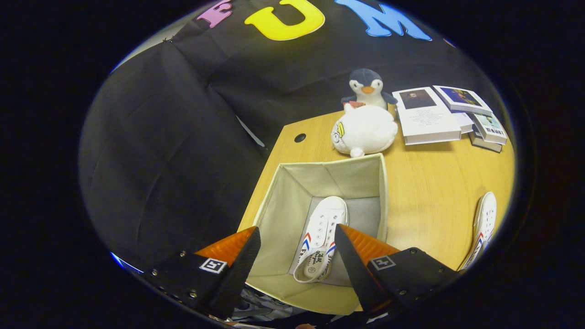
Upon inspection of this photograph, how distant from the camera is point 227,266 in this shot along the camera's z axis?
0.226 feet

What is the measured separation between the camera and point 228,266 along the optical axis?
2.75 inches

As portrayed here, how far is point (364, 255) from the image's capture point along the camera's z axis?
0.08 metres

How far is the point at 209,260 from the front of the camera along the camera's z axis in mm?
67

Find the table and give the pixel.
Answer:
(429, 183)

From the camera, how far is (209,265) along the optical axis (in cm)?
6.1

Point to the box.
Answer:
(274,201)

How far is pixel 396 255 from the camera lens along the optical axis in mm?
67

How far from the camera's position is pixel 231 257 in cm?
8.2
